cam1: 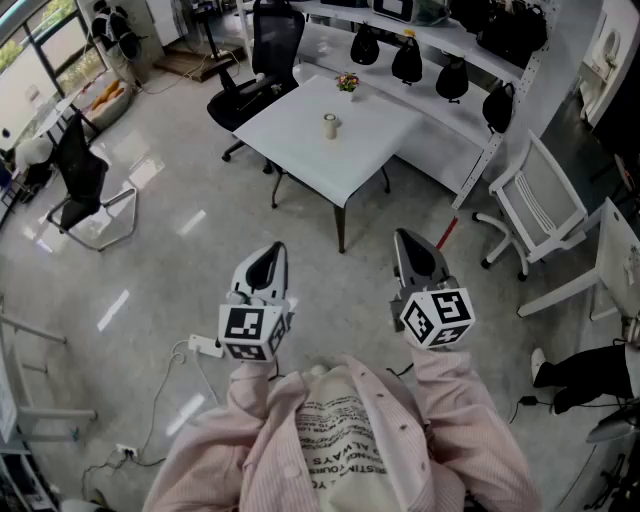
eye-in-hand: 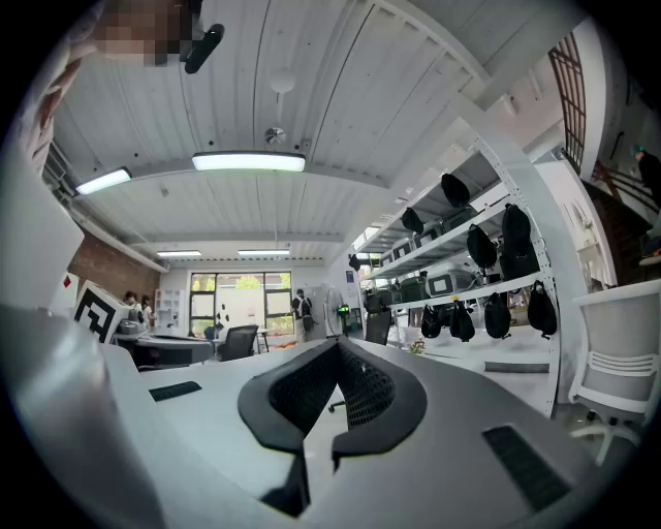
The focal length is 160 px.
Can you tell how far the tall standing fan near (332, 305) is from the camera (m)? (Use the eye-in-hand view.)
2.39 m
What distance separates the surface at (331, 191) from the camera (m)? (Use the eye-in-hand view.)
2.43 m
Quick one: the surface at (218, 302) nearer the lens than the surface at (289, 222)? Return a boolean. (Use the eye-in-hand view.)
false
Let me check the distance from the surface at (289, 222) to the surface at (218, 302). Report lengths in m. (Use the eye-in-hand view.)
3.51 m
